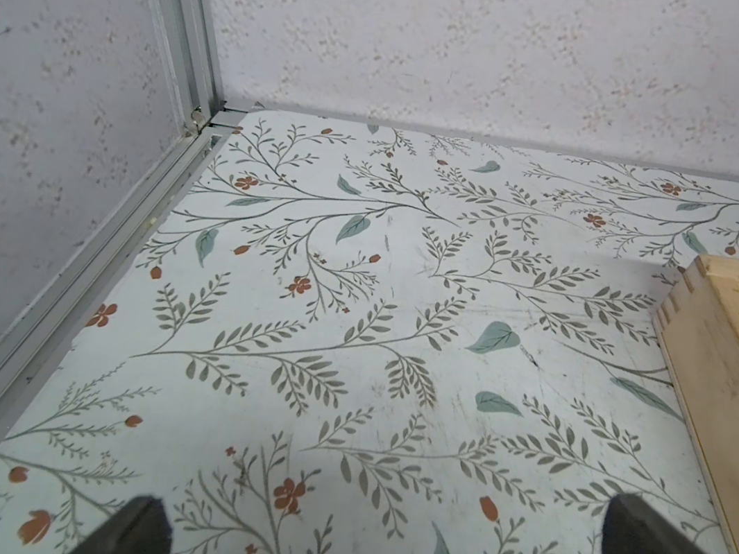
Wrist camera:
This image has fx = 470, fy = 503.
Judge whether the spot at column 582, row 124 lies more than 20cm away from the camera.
yep
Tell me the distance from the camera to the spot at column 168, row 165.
The depth is 39.7cm.
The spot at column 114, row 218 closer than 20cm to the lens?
nope
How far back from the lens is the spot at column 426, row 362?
Maybe 24.6cm.
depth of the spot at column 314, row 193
The depth is 33.8cm.
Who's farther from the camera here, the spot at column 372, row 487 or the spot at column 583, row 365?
The spot at column 583, row 365, by depth.
